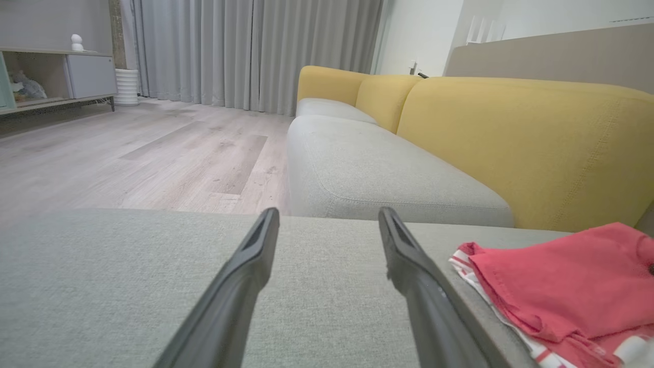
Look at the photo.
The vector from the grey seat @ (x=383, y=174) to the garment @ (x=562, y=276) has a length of 17.3 inches.
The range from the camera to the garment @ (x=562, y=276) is 8.9 inches.
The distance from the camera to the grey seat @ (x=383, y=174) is 25.1 inches.
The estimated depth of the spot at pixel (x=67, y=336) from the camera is 6.4 inches.
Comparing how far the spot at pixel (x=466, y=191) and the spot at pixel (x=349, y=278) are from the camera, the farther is the spot at pixel (x=466, y=191).
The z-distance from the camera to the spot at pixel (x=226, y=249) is 10.8 inches.
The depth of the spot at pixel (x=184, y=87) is 126.7 inches.
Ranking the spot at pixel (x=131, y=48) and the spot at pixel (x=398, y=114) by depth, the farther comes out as the spot at pixel (x=131, y=48).
